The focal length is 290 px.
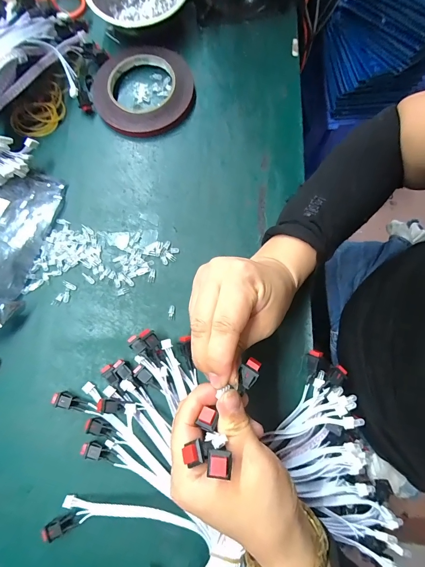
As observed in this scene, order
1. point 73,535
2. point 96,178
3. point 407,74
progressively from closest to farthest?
point 73,535
point 96,178
point 407,74

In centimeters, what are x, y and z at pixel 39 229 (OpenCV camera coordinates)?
(-19.2, -6.0, 31.8)

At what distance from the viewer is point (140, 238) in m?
0.319

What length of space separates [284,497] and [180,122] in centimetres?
38.5

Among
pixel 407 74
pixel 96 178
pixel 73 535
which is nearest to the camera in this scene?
pixel 73 535

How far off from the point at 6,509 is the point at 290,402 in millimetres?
280

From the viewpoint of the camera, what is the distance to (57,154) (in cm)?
34.1

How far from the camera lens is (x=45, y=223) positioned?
1.051 ft

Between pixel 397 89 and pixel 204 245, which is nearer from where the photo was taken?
pixel 204 245

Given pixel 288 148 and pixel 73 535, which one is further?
pixel 288 148

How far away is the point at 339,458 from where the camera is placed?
0.259 m

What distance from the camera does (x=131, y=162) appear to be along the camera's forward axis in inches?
13.45

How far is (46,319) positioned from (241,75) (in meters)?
0.375

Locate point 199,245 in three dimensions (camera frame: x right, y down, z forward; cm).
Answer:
(-1.5, -4.2, 31.8)

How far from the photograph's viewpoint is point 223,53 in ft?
1.222

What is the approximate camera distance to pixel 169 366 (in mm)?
273

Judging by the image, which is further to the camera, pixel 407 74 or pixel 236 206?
pixel 407 74

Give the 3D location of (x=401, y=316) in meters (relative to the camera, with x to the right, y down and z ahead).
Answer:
(0.163, 0.028, 0.248)

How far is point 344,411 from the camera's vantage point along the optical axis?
250 mm

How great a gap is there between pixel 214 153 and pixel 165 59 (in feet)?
0.456

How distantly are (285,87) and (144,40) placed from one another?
190 millimetres

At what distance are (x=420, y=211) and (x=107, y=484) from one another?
578 millimetres

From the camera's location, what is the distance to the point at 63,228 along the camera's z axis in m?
0.321
